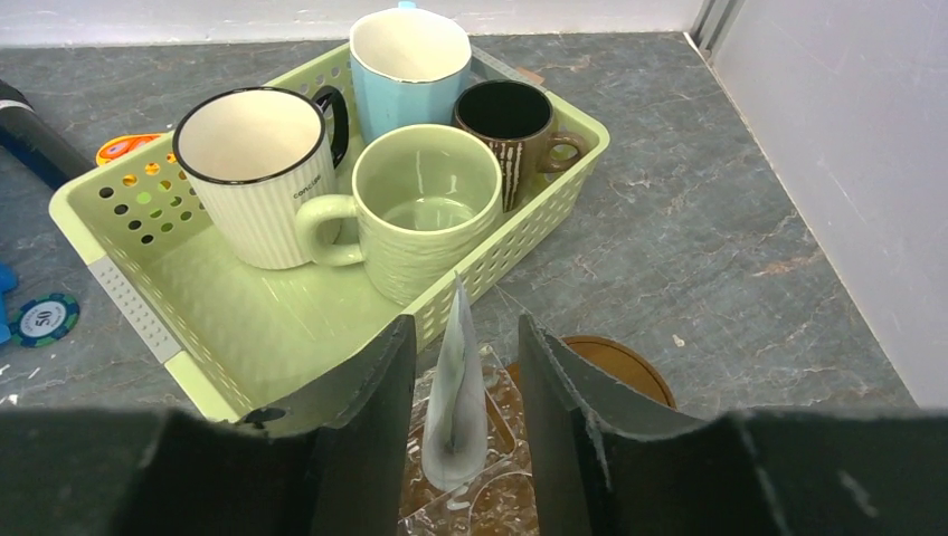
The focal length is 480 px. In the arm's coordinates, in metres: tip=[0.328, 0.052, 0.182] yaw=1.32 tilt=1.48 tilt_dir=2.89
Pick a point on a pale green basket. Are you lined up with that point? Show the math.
Pale green basket: pixel (245, 328)
Where the gripper would land if lowered straight down: (466, 323)
Error right in the image ≈ -0.146 m
Error up in the image ≈ 0.079 m
Image right, in the arm's axes = (cos(yaw), sin(yaw)) = (cos(1.32), sin(1.32)) = (0.248, 0.969)
Image up, in the arm's axes = (-sin(yaw), cos(yaw)) = (-0.969, 0.248)
Move = error right · image right + error up · image up = -0.146 · (0.248, 0.969) + 0.079 · (-0.969, 0.248) = (-0.113, -0.122) m
Goal = tip + move = (0.328, 0.052) + (-0.113, -0.122) = (0.215, -0.070) m
Distance to move = √((-0.113)² + (-0.122)²) = 0.166 m
Lined up (within 0.02 m)? 0.166 ≥ 0.02, so no
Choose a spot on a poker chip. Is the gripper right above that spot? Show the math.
Poker chip: pixel (47, 317)
Where the gripper would land if lowered straight down: (466, 323)
Error right in the image ≈ -0.279 m
Error up in the image ≈ 0.083 m
Image right, in the arm's axes = (cos(yaw), sin(yaw)) = (cos(1.32), sin(1.32)) = (0.248, 0.969)
Image up, in the arm's axes = (-sin(yaw), cos(yaw)) = (-0.969, 0.248)
Move = error right · image right + error up · image up = -0.279 · (0.248, 0.969) + 0.083 · (-0.969, 0.248) = (-0.150, -0.250) m
Goal = tip + move = (0.328, 0.052) + (-0.150, -0.250) = (0.178, -0.198) m
Distance to move = √((-0.150)² + (-0.250)²) = 0.292 m
Lined up (within 0.02 m)? 0.292 ≥ 0.02, so no
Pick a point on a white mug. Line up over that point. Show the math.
White mug: pixel (258, 159)
Where the gripper would land if lowered straight down: (466, 323)
Error right in the image ≈ -0.140 m
Error up in the image ≈ 0.174 m
Image right, in the arm's axes = (cos(yaw), sin(yaw)) = (cos(1.32), sin(1.32)) = (0.248, 0.969)
Image up, in the arm's axes = (-sin(yaw), cos(yaw)) = (-0.969, 0.248)
Move = error right · image right + error up · image up = -0.140 · (0.248, 0.969) + 0.174 · (-0.969, 0.248) = (-0.203, -0.093) m
Goal = tip + move = (0.328, 0.052) + (-0.203, -0.093) = (0.125, -0.041) m
Distance to move = √((-0.203)² + (-0.093)²) = 0.223 m
Lined up before moving (within 0.02 m)? 0.223 ≥ 0.02, so no
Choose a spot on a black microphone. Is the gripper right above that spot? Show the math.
Black microphone: pixel (30, 140)
Where the gripper would land if lowered straight down: (466, 323)
Error right in the image ≈ -0.334 m
Error up in the image ≈ 0.218 m
Image right, in the arm's axes = (cos(yaw), sin(yaw)) = (cos(1.32), sin(1.32)) = (0.248, 0.969)
Image up, in the arm's axes = (-sin(yaw), cos(yaw)) = (-0.969, 0.248)
Move = error right · image right + error up · image up = -0.334 · (0.248, 0.969) + 0.218 · (-0.969, 0.248) = (-0.294, -0.270) m
Goal = tip + move = (0.328, 0.052) + (-0.294, -0.270) = (0.034, -0.218) m
Distance to move = √((-0.294)² + (-0.270)²) = 0.399 m
Lined up (within 0.02 m)? 0.399 ≥ 0.02, so no
